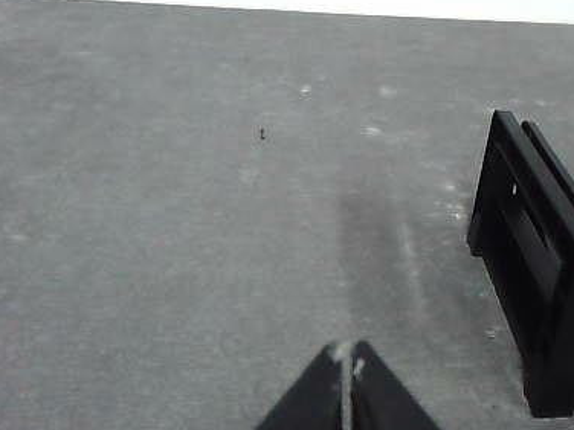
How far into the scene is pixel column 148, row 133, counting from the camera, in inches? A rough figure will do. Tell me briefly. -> Pixel column 148, row 133 is at a depth of 19 inches.
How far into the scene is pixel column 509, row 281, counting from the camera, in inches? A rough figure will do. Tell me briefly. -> Pixel column 509, row 281 is at a depth of 13 inches.
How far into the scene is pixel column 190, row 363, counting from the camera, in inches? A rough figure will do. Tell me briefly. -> Pixel column 190, row 363 is at a depth of 12 inches.
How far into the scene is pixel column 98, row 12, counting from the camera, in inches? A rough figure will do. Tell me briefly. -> Pixel column 98, row 12 is at a depth of 27 inches.
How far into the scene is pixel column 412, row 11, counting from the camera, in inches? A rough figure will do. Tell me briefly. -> Pixel column 412, row 11 is at a depth of 28 inches.
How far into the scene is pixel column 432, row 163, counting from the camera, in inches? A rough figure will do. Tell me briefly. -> Pixel column 432, row 163 is at a depth of 18 inches.
